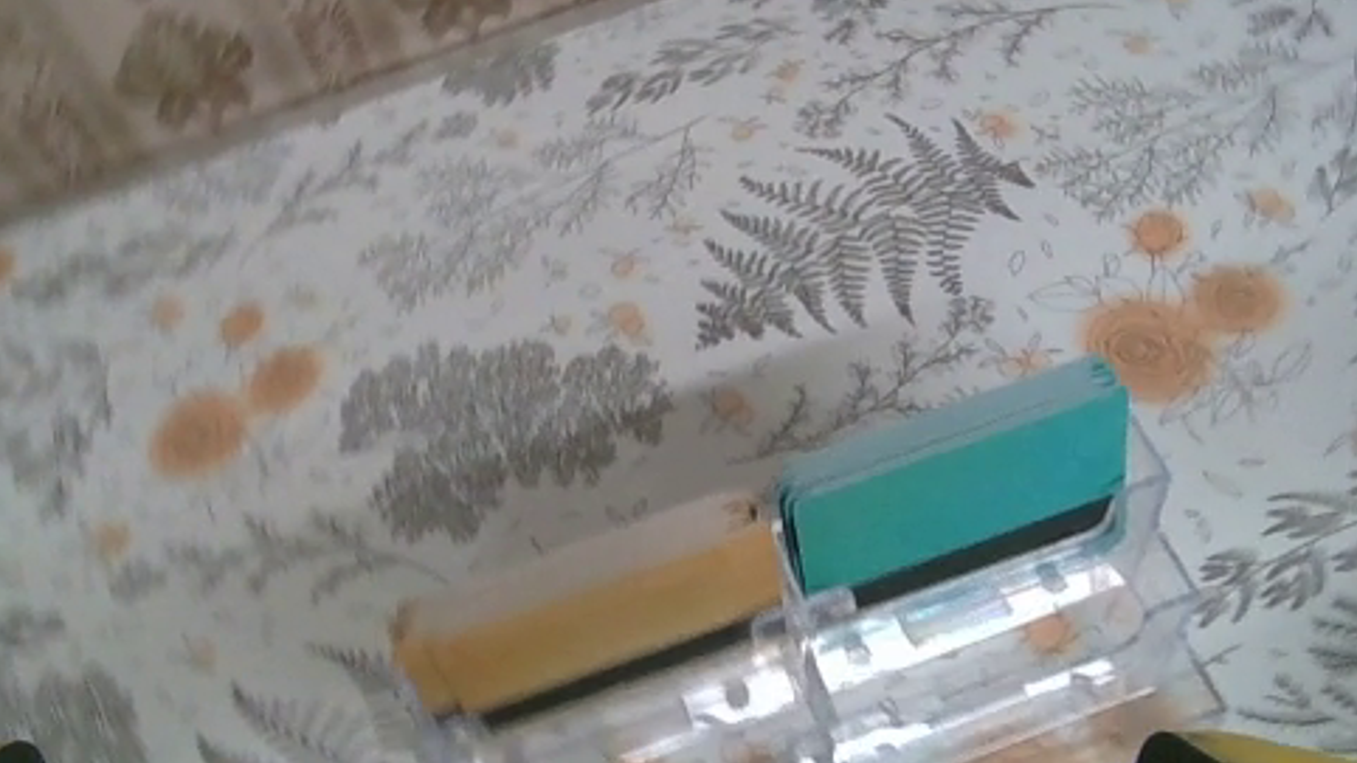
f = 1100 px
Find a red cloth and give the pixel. I can't tell, because I don't see any red cloth.
